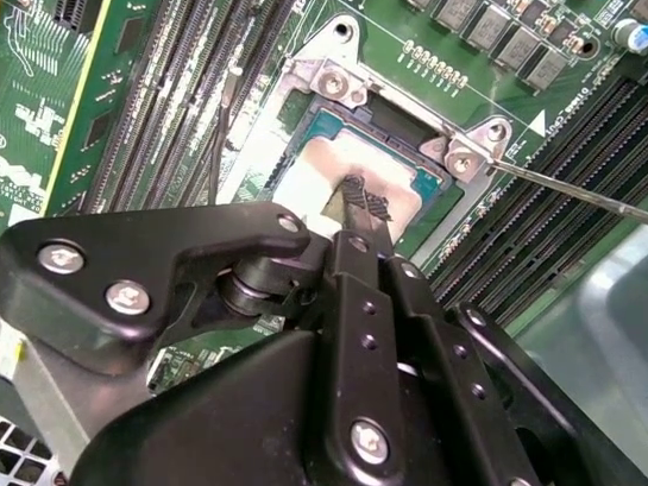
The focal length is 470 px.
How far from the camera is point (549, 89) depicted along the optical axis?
0.14 metres

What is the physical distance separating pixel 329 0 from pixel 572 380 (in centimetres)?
14.3

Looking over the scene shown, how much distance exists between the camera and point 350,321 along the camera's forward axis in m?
0.09

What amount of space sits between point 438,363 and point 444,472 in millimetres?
22

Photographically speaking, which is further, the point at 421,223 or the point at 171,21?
the point at 421,223

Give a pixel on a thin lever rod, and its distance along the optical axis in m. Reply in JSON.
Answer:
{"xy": [593, 195], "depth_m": 0.109}

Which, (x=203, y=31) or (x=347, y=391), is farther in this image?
(x=203, y=31)

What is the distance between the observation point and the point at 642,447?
0.13 meters

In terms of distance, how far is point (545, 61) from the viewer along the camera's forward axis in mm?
130

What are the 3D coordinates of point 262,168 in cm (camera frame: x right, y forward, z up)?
(-2.0, 15.5, 2.5)

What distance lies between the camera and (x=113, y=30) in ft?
0.37

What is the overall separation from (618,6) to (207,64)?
115mm

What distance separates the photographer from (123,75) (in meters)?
0.13

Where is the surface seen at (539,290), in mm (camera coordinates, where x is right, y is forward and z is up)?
(80, 175, -18)

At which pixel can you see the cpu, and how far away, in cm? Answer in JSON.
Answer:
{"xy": [314, 165], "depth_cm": 14.9}

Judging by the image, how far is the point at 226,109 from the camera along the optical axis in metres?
0.15

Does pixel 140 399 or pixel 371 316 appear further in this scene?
pixel 371 316

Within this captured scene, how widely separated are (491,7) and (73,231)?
0.12 m

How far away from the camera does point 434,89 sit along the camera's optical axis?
141mm
